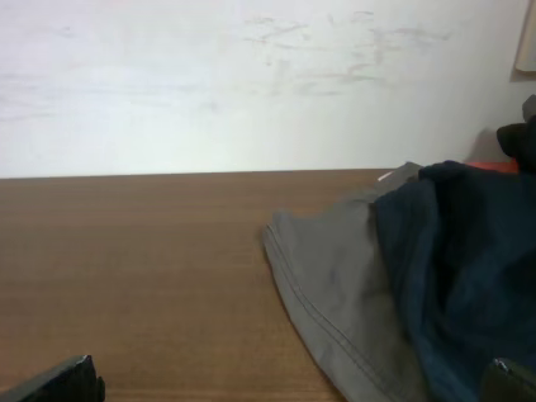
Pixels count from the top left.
Query: If the photo were rotated a quarter turn clockwise, would the navy cloth seen at column 525, row 227 end up nearer the top or bottom?
Result: Bottom.
Query: In which direction, right or left, would the navy cloth seen at column 525, row 227 travel across the frame if it were brought toward the middle?
Result: Left.
